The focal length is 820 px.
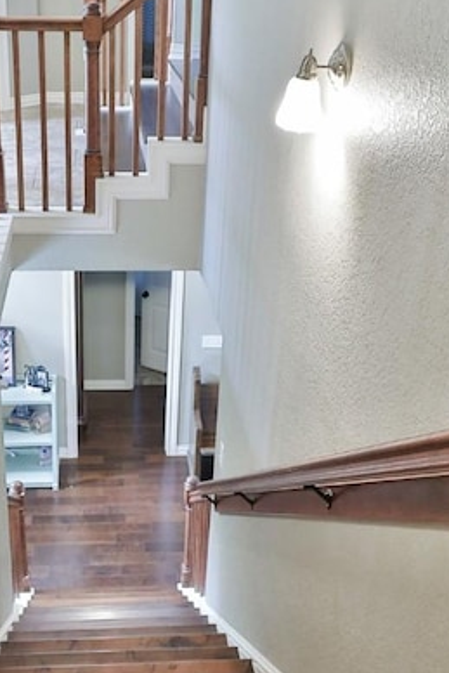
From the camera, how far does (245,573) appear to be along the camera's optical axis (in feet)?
11.5

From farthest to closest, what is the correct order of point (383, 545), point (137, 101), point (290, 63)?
point (137, 101) → point (290, 63) → point (383, 545)

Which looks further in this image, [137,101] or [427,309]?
[137,101]

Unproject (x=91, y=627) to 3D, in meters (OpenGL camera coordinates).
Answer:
(-0.66, -1.42, -4.02)

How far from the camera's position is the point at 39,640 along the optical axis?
3481 mm

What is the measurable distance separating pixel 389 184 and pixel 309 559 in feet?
4.08

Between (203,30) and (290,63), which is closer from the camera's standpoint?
(290,63)

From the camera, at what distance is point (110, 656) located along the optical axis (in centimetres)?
318

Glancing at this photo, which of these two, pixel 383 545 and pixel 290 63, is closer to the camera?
pixel 383 545

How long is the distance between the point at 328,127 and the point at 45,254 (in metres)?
2.56

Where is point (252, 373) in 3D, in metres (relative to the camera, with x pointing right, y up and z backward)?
(0.10, -0.14, -3.24)

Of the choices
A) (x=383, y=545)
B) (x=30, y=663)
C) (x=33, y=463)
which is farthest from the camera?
(x=33, y=463)

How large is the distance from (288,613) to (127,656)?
843 millimetres

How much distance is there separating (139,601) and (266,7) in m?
3.56

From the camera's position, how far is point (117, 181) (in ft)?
14.1

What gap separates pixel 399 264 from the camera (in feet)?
5.48

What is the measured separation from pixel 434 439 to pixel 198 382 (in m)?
4.81

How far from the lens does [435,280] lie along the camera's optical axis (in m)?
1.49

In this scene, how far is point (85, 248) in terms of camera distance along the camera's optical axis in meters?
4.38

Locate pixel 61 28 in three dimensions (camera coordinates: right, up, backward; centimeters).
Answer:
(-77, 145, -378)

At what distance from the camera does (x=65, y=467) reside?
6905 millimetres

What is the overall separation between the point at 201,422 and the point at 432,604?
4.49 meters

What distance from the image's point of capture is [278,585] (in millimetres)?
2898
